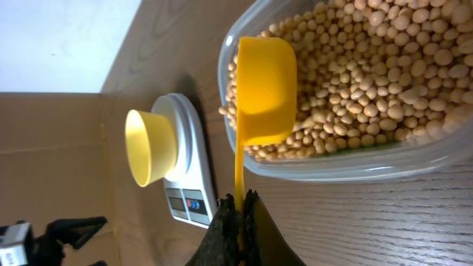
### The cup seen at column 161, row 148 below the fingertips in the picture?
no

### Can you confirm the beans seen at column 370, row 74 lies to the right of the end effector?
yes

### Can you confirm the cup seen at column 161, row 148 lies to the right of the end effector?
no

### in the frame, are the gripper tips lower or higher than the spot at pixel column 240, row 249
higher

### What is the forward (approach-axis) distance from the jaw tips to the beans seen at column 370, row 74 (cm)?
6.9 cm

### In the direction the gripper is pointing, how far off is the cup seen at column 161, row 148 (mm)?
224 mm

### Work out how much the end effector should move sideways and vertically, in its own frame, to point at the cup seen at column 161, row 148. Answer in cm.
10.4 cm to the left, 9.0 cm down

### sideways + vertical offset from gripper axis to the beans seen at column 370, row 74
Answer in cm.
7.9 cm to the right, 4.4 cm up

